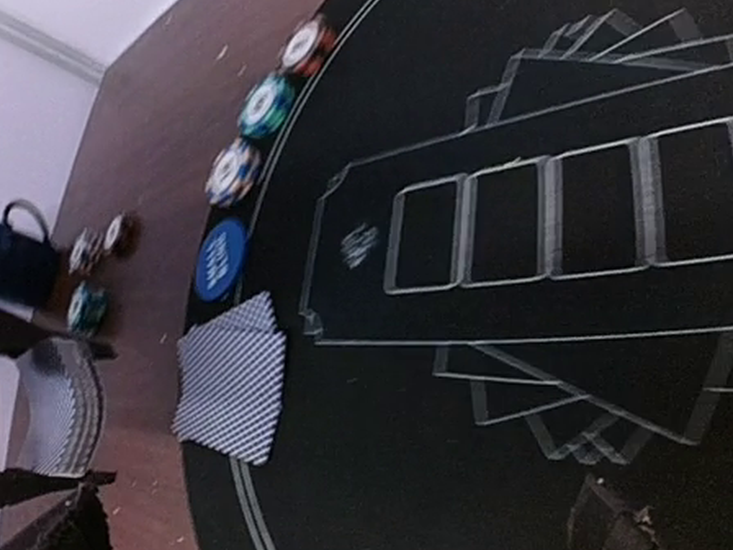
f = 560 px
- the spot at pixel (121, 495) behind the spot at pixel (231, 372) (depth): 54 millimetres
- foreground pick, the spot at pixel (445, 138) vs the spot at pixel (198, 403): the spot at pixel (445, 138)
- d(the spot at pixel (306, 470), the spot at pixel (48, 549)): 161 millimetres
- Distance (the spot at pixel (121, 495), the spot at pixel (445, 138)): 301 millimetres
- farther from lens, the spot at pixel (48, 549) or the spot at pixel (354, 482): the spot at pixel (354, 482)
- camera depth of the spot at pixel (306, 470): 224 millimetres
